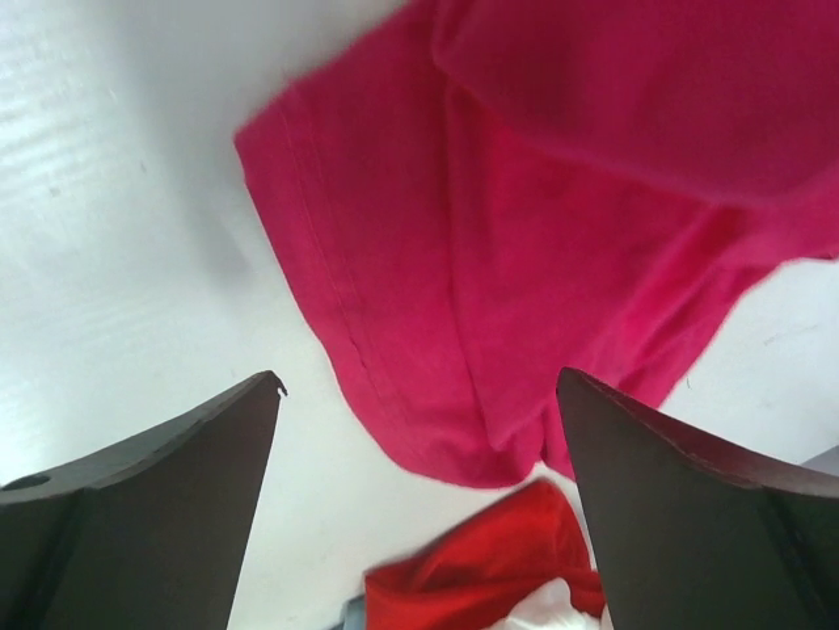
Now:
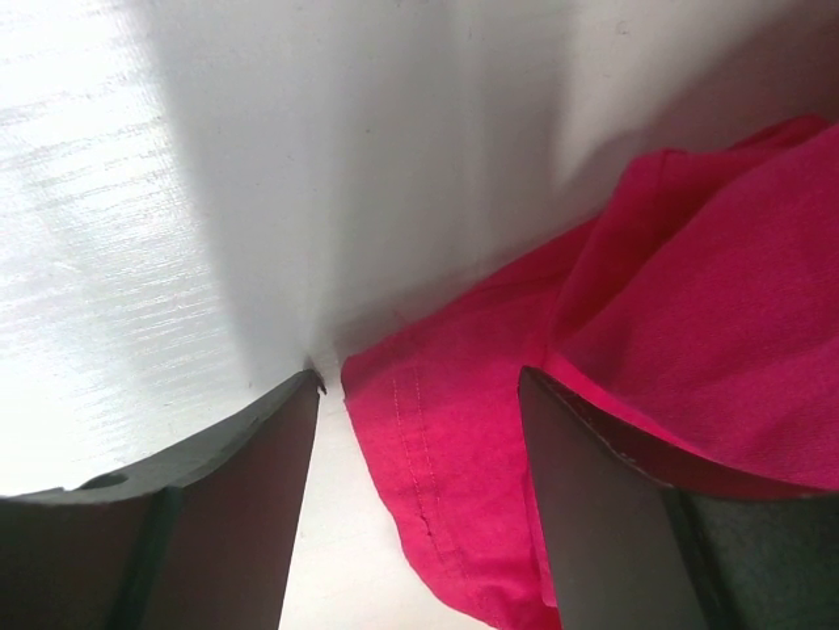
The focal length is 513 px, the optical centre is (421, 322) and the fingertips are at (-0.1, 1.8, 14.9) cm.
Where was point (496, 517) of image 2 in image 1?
[430, 347]
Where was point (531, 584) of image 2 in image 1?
[479, 436]
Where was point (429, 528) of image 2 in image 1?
[361, 356]
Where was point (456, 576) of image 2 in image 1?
[401, 426]
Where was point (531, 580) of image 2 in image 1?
[478, 431]
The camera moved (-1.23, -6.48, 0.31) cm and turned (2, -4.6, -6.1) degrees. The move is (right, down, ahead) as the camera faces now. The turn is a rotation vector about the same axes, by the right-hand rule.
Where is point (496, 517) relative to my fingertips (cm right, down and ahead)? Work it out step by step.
In image 1: (430, 347)
Lens distortion: small
With the camera's turn undone = (430, 347) rotated by (-2, 4.6, 6.1) degrees = (468, 368)
Disparity in y = 368 - 517 = -149 px
Pixels from centre = 368 - 322 = 46 px
Depth = (focal length * move down - pixels from centre * move ahead) / disparity = (513 * (-6.48) - 46 * 0.31) / (-149) = (-3324.24 - 14.26) / (-149) = -3338.5 / (-149) = 22.4 cm
Right of the camera = (x - centre x) * depth / focal length = (496 - 421) * 22.4 / 513 = 3.3 cm
Down from the camera = (y - centre y) * depth / focal length = (517 - 322) * 22.4 / 513 = 8.5 cm
Offset = (right, down, depth) - fingertips = (3.3, 8.5, 22.4) - (-0.1, 1.8, 14.9) = (3.4, 6.7, 7.5) cm
Is that point where the fingertips would close? no
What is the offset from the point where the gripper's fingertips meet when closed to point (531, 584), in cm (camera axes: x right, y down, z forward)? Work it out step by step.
In image 1: (479, 436)
Lens distortion: small
With the camera's turn undone = (479, 436) rotated by (-2, 4.6, 6.1) degrees = (508, 464)
Disparity in y = 464 - 584 = -120 px
Pixels from centre = 464 - 322 = 142 px
Depth = (focal length * move down - pixels from centre * move ahead) / disparity = (513 * (-6.48) - 142 * 0.31) / (-120) = (-3324.24 - 44.02) / (-120) = -3368.26 / (-120) = 28.1 cm
Right of the camera ~ 6.1 cm
Down from the camera ~ 14.6 cm
Offset = (right, down, depth) - fingertips = (6.1, 14.6, 28.1) - (-0.1, 1.8, 14.9) = (6.2, 12.8, 13.2) cm
Is that point where the fingertips would close? no
